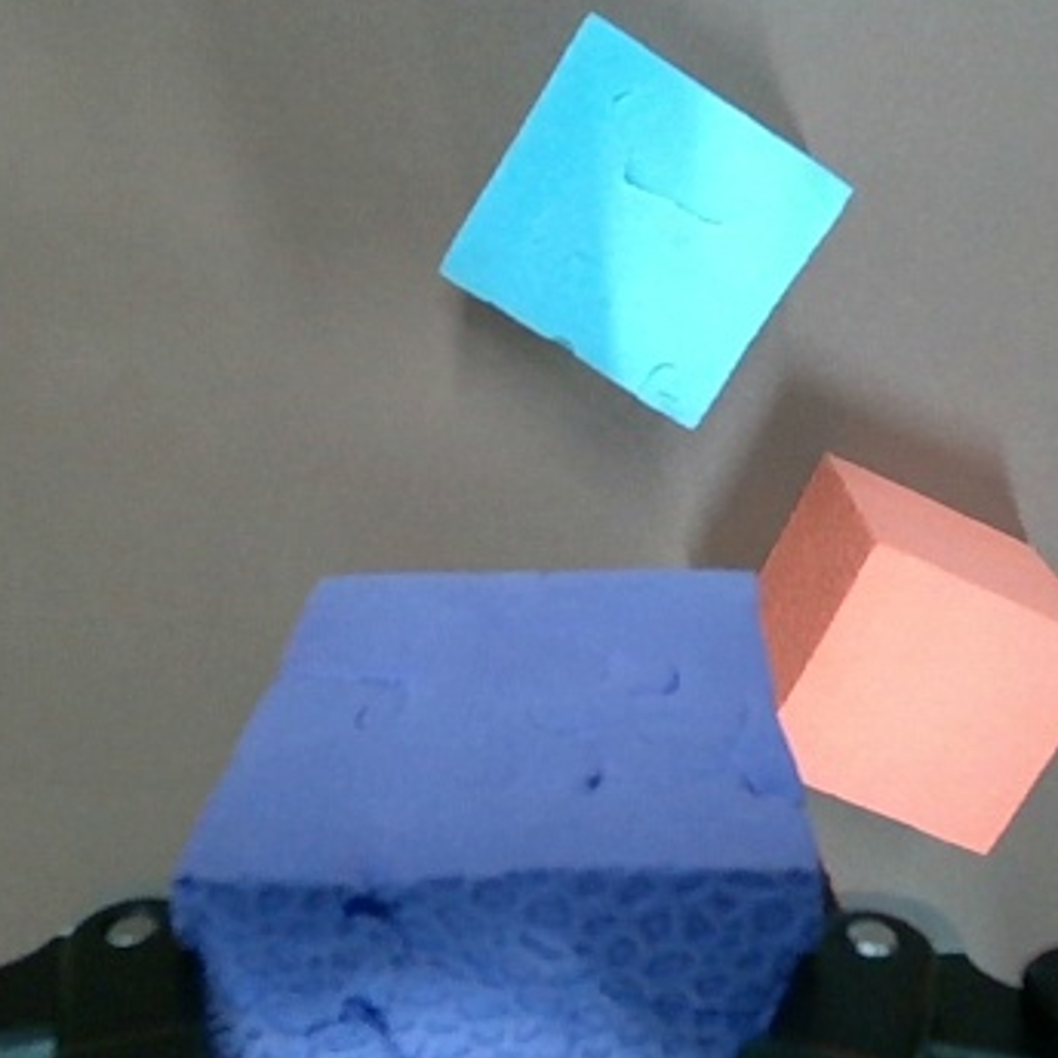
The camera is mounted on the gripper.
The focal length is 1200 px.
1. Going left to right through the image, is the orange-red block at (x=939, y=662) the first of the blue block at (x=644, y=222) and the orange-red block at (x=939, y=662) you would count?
no
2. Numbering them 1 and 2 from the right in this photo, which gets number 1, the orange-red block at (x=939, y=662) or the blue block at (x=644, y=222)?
the orange-red block
